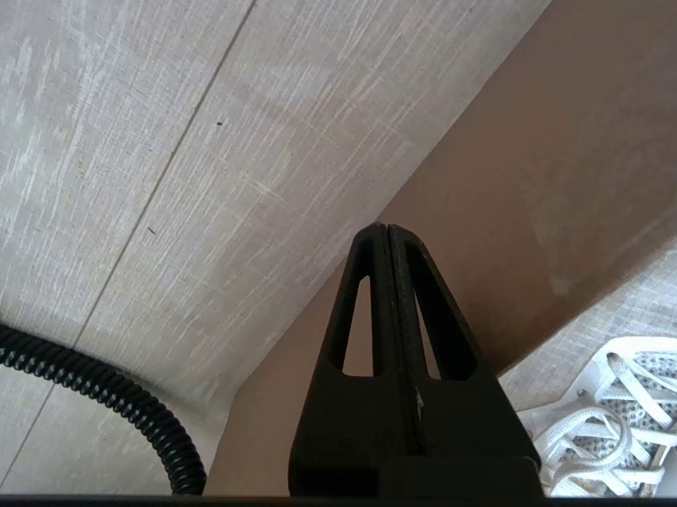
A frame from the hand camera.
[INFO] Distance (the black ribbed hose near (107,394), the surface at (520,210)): 12.0 inches
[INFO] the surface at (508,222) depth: 5.2 inches
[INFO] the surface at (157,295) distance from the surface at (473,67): 8.9 inches
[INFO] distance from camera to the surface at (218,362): 12.7 inches
